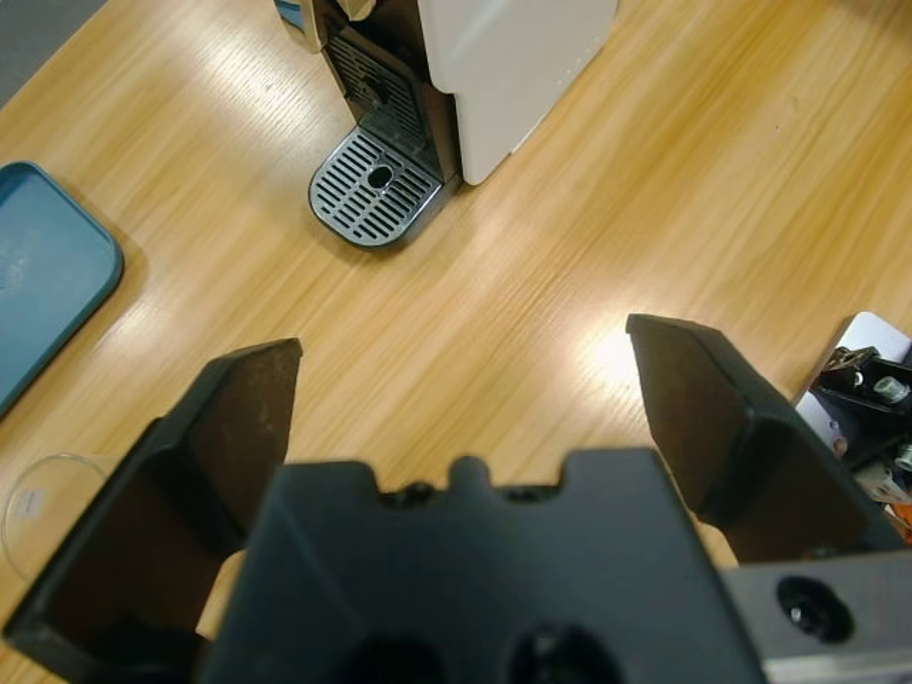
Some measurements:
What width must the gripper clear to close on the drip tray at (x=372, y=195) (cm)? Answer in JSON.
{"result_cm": 8.5}
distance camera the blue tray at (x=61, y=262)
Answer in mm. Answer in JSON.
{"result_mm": 331}
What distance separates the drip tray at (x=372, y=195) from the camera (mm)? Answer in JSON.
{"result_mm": 304}
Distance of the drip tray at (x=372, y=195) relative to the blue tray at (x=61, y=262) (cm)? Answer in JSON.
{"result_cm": 26.0}
